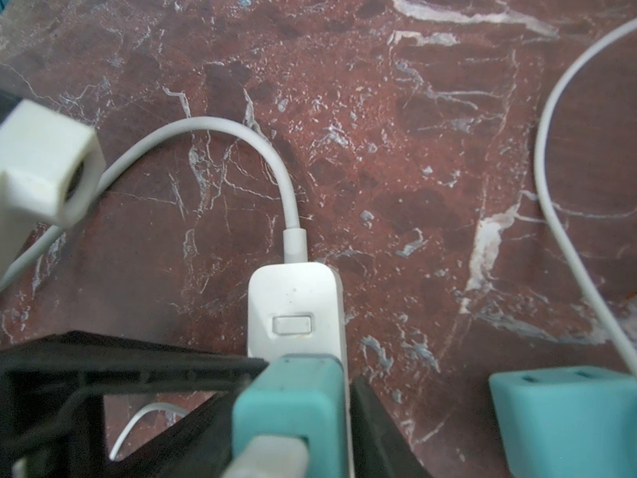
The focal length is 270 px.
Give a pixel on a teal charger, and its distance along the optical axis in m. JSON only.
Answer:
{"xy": [288, 406], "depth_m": 0.063}

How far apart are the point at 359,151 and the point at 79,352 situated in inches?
5.62

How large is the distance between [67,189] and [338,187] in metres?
0.12

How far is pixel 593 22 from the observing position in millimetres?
147

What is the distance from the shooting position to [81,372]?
6.7 centimetres

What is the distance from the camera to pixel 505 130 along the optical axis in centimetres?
14.2

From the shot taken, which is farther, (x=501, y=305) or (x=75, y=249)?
(x=75, y=249)

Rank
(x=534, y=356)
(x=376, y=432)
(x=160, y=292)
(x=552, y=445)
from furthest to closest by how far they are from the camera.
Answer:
(x=160, y=292)
(x=534, y=356)
(x=552, y=445)
(x=376, y=432)

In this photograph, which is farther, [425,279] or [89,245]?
[89,245]

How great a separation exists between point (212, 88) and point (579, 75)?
0.679 ft

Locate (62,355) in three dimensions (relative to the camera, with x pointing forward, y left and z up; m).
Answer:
(0.066, 0.067, -0.029)

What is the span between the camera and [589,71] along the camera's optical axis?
0.14 m

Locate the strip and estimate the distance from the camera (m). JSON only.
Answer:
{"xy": [295, 306], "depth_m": 0.114}

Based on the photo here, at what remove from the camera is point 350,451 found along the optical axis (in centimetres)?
9.2

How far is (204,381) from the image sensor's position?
9.1 cm

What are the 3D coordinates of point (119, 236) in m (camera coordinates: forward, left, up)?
(0.166, 0.131, 0.001)

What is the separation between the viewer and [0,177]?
0.231 feet

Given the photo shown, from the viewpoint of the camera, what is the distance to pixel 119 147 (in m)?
0.18
